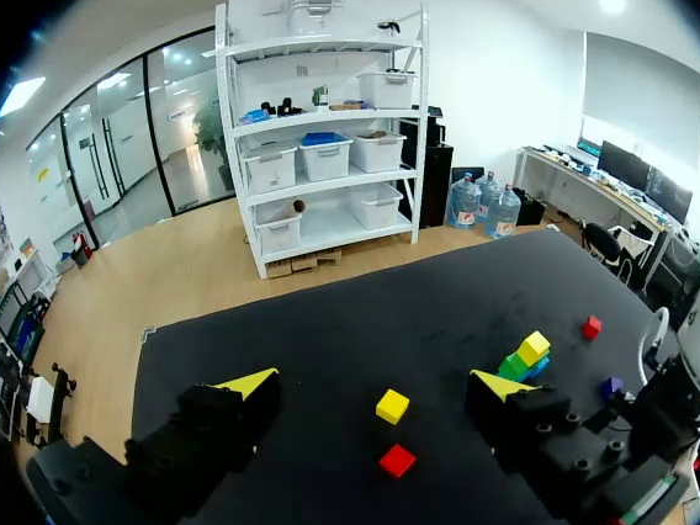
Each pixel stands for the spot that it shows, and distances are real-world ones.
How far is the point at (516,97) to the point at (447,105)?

Approximately 0.85 m.

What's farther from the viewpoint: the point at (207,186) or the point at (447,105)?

The point at (207,186) is the more distant one.

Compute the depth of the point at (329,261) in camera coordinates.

Somewhere near 1.80 m.

